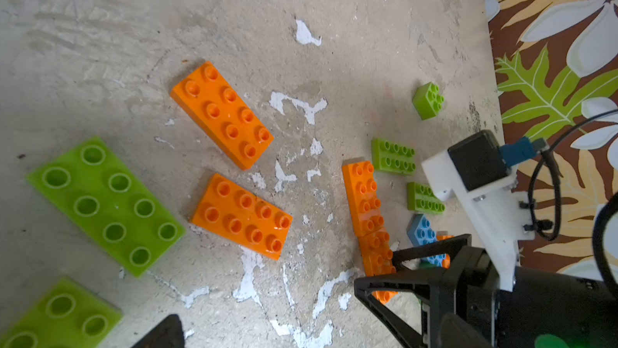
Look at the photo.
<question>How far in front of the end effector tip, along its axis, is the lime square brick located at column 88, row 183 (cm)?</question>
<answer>approx. 5 centimeters</answer>
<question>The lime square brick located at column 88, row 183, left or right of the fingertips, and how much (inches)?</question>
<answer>4 inches left</answer>
